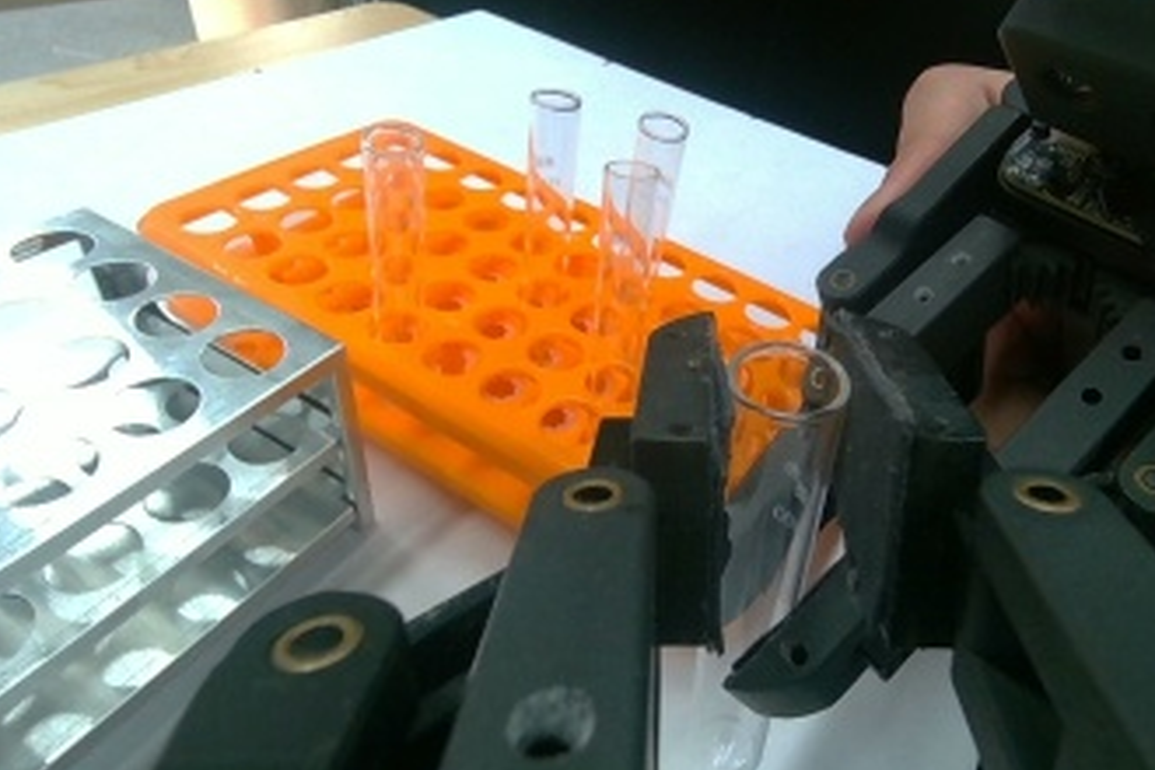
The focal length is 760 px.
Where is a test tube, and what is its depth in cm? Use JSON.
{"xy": [390, 141], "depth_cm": 19.5}
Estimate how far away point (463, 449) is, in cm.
24.1
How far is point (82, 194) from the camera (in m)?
0.340
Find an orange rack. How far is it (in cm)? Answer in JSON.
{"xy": [477, 404], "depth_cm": 21.9}
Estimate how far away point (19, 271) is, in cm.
19.7
